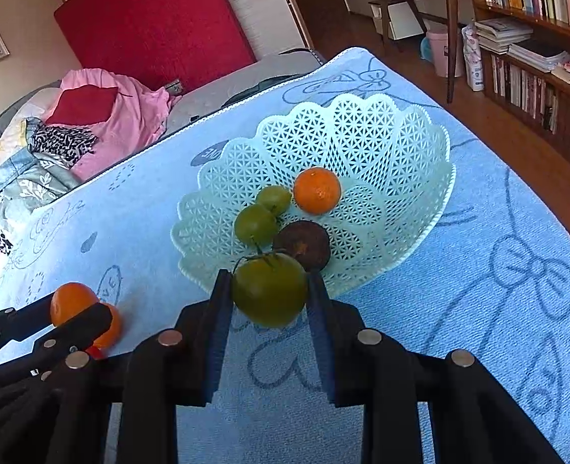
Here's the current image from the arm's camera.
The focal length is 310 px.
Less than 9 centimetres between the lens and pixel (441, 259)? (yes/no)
No.
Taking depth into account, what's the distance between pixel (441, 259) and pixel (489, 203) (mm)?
66 millimetres.
